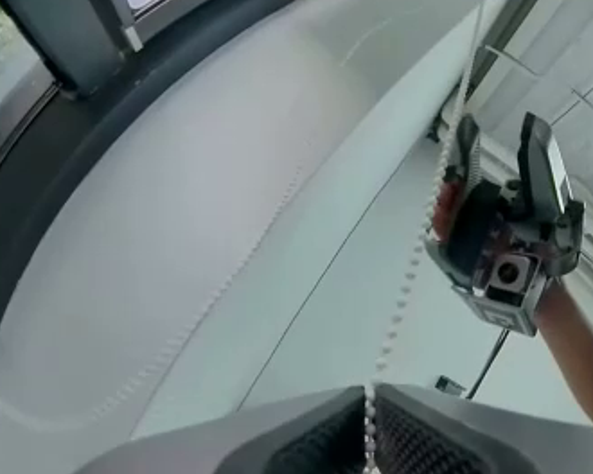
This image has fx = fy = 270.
The surface at (220,193) and the surface at (417,351) sit about 181.2 centimeters from each other.
From the look of it, the surface at (220,193) is 27.5 centimeters from the camera.
Between the surface at (311,110) and the surface at (455,343), the one that comes first in depth is the surface at (311,110).
Seen from the camera, of the surface at (290,228) and the surface at (408,6) the further one is the surface at (408,6).
The surface at (417,351) lies at roughly 162.4 centimeters from the camera.
The distance between the lens and the surface at (568,96) is 106.0 centimeters.
The distance of the surface at (290,228) from the surface at (311,110) is about 13.7 centimeters.
The distance from the surface at (455,343) to the surface at (568,96) is 188.9 centimeters.
